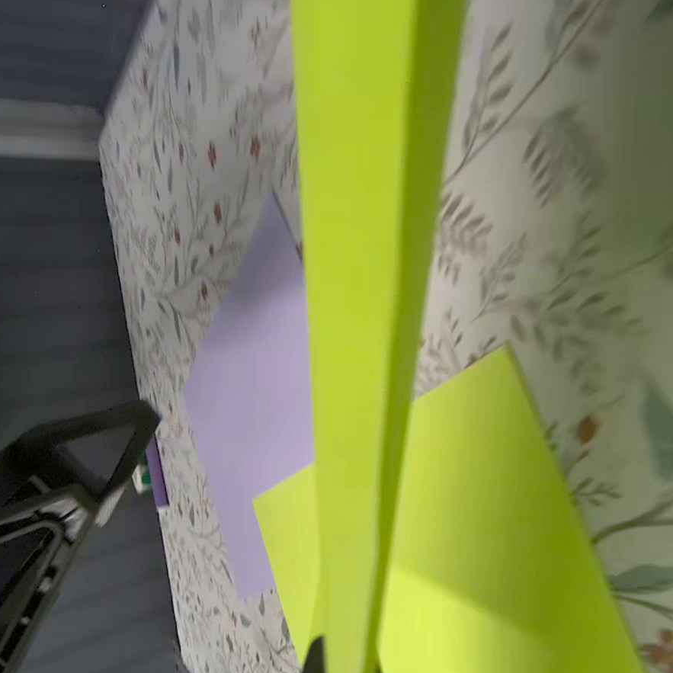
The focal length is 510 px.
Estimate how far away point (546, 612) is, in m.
0.195
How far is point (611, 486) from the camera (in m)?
0.166
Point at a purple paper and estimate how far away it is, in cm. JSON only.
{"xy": [249, 402], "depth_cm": 39.9}
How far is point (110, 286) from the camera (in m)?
0.751
